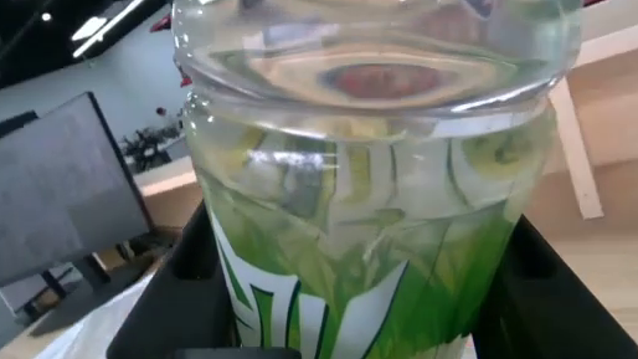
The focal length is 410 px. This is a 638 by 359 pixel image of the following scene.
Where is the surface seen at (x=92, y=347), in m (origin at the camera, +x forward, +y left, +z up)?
(0.580, 0.325, -0.240)

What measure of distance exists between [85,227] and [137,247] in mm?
200

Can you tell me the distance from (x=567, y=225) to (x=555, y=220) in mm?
17

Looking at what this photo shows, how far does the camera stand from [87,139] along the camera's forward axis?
785 millimetres

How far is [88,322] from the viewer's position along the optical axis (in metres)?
0.58

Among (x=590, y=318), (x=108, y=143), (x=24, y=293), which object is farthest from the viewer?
(x=24, y=293)

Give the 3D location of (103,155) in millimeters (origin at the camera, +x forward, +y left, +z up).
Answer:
(788, 421, 46)

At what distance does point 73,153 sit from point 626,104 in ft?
2.94

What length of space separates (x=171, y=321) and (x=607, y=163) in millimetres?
549

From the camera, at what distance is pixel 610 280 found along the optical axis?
0.36 meters

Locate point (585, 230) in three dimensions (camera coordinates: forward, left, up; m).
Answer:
(0.421, -0.279, -0.053)

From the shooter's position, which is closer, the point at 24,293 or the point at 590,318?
the point at 590,318

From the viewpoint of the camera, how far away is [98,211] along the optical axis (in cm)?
81.8

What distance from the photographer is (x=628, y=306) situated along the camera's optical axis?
331 mm

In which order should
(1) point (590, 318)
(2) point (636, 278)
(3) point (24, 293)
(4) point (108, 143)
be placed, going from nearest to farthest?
(1) point (590, 318) < (2) point (636, 278) < (4) point (108, 143) < (3) point (24, 293)

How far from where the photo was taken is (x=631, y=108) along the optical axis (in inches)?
17.04

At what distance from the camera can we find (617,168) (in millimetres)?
468

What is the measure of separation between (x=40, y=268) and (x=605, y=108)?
3.462 ft

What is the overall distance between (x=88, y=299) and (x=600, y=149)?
3.201ft

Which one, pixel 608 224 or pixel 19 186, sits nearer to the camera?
pixel 608 224

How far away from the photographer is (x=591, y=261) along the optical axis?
384 millimetres

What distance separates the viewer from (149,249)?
3.336 feet

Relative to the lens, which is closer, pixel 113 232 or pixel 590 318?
pixel 590 318
